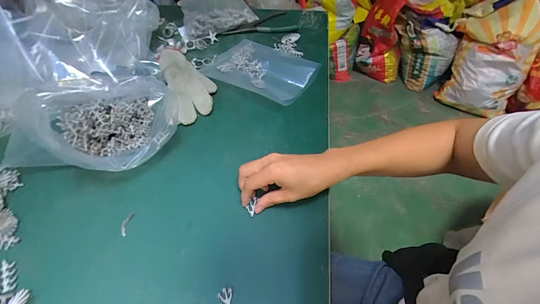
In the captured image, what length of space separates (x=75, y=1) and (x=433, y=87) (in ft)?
5.765

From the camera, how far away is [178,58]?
51.1cm

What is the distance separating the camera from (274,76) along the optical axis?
0.485 meters

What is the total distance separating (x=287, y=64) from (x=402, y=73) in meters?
1.399

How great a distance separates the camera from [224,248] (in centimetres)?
31.8

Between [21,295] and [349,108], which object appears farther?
[349,108]

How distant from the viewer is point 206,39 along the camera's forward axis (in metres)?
0.569

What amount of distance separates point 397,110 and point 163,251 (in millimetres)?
1565

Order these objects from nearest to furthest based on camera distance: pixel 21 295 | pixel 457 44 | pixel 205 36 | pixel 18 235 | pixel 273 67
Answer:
pixel 21 295
pixel 18 235
pixel 273 67
pixel 205 36
pixel 457 44

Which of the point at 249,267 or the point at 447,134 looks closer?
the point at 249,267

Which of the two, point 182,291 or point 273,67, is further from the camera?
point 273,67

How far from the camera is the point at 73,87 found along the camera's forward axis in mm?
442

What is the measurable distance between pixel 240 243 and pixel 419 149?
0.270 meters

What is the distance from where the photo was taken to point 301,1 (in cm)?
153.8

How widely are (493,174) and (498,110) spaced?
59.09 inches

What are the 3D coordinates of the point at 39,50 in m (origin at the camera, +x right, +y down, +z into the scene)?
(-0.387, -0.171, 0.433)

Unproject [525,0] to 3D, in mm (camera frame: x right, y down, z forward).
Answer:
(1180, -699, 1182)

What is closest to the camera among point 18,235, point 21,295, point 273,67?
point 21,295

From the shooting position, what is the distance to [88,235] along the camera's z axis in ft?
1.088

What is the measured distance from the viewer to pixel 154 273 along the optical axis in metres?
0.305

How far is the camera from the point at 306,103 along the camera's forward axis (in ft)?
1.478

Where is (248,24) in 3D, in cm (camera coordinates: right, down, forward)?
(-4.8, -29.2, 59.1)

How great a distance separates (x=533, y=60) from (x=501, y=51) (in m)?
0.159
